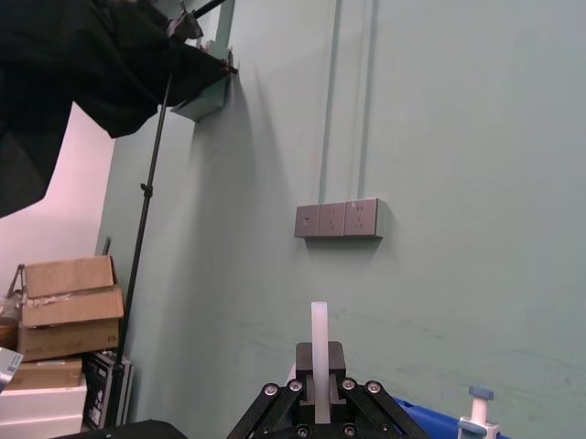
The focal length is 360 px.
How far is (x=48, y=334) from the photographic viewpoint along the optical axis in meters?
1.579

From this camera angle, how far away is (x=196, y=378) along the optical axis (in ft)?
4.235

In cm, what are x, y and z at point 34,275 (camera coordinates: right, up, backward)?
(-116.7, -22.5, -158.9)

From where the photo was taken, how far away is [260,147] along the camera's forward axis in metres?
1.229

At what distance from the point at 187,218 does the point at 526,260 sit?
1.263 metres

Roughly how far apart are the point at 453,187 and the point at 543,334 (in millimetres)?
306

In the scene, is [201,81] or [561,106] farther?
[201,81]

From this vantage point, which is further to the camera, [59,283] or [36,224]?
[36,224]

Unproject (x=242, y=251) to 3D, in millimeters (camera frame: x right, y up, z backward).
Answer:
(-182, -86, -1209)

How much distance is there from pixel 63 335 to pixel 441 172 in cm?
171.9

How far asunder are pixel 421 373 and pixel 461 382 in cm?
7.7

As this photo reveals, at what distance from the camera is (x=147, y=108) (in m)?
1.234

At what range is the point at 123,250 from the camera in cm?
207.2

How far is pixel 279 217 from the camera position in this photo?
1.099 meters

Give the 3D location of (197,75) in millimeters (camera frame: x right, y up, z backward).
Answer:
(-352, 533, -1274)

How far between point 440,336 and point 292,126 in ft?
2.415

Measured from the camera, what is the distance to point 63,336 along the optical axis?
161.5cm

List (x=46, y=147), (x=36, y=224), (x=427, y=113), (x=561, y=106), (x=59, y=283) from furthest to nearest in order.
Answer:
(x=36, y=224) → (x=59, y=283) → (x=46, y=147) → (x=427, y=113) → (x=561, y=106)

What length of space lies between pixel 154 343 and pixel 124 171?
1.202 metres

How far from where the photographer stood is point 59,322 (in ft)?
5.169

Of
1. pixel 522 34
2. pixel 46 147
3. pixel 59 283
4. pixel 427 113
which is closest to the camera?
pixel 522 34

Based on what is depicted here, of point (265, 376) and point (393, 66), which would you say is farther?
point (265, 376)

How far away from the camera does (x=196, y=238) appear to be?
4.747 feet
